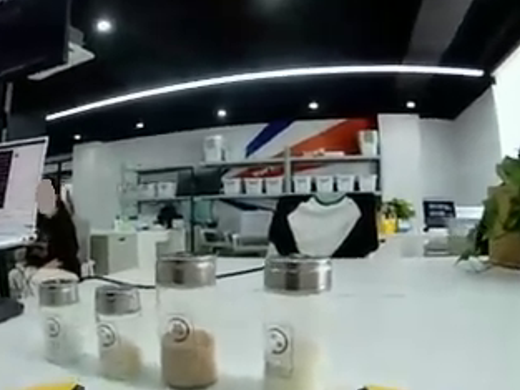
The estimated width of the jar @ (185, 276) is 4.3 cm.
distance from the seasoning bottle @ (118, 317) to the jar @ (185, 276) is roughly 8.2 cm
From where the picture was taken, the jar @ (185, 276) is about 29.4 cm away.
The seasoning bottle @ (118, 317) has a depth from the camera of 31.6 cm.
